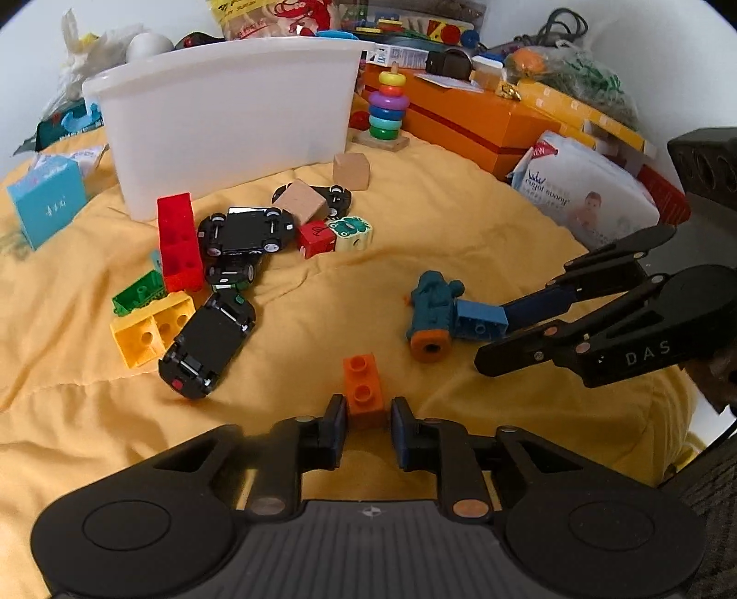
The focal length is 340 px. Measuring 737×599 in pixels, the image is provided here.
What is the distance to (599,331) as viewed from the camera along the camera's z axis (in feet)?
0.396

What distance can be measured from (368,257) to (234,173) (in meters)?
0.159

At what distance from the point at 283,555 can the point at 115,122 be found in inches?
11.06

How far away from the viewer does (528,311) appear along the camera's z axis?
7.63 inches

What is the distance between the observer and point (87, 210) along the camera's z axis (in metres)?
0.240

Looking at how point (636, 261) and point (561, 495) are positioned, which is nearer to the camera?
point (561, 495)

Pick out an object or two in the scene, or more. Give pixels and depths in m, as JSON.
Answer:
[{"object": "orange brick", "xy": [364, 390], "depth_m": 0.151}, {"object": "teal toy", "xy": [431, 314], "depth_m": 0.188}, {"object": "orange box", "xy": [484, 125], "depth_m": 0.339}, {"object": "yellow cloth", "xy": [484, 258], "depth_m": 0.248}]

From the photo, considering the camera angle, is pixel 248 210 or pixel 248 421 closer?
pixel 248 421

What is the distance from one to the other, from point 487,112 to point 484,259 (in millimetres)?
222

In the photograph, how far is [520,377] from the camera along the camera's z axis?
0.183m

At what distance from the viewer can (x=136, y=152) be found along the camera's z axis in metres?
0.195

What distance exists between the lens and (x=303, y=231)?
8.78 inches

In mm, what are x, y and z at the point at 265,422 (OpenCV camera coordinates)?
(-49, 44, 153)

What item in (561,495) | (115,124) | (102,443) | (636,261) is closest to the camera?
(561,495)

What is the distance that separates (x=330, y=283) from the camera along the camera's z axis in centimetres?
21.6

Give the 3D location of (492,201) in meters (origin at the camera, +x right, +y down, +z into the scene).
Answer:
(0.124, -0.126, 0.311)

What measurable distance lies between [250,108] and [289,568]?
30.7 centimetres

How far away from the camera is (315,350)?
0.600 feet
